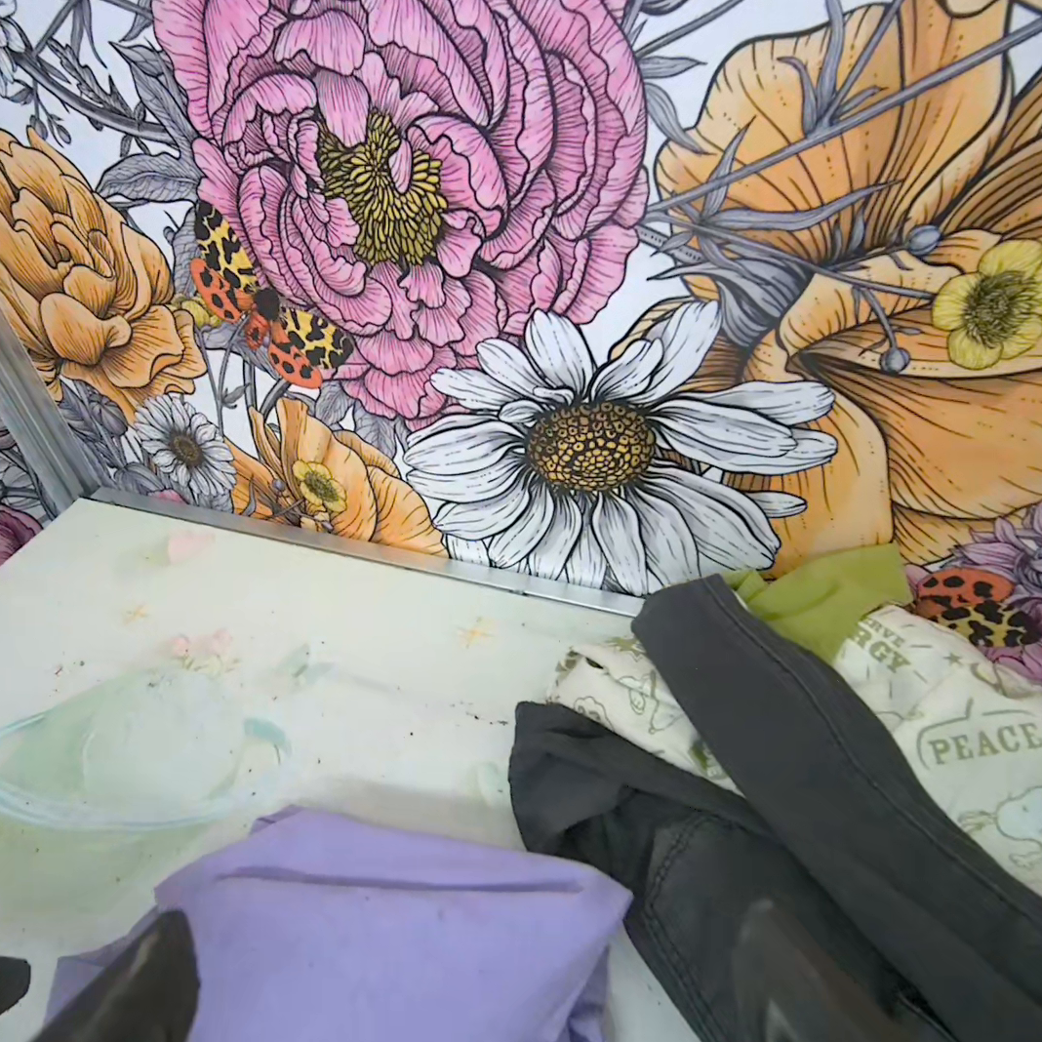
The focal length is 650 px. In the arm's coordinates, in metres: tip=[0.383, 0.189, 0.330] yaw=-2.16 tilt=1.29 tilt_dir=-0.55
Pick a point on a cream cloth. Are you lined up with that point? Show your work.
Cream cloth: pixel (1016, 791)
Spot straight below the gripper: below the picture
Gap right in the picture: about 0.248 m
Gap up in the picture: about 0.128 m
Picture right, in the arm's axes = (cos(yaw), sin(yaw)) = (cos(-2.16), sin(-2.16)) = (-0.556, -0.831)
Picture up, in the arm's axes = (-sin(yaw), cos(yaw)) = (0.831, -0.556)
Move = gap right * picture right + gap up * picture up = 0.248 * (-0.556, -0.831) + 0.128 * (0.831, -0.556) = (-0.032, -0.277) m
Goal = tip + move = (0.383, 0.189) + (-0.032, -0.277) = (0.351, -0.088) m
Length of the move = sqrt((-0.032)^2 + (-0.277)^2) = 0.279 m
Lined up (within 0.02 m)? 0.279 >= 0.02, so no
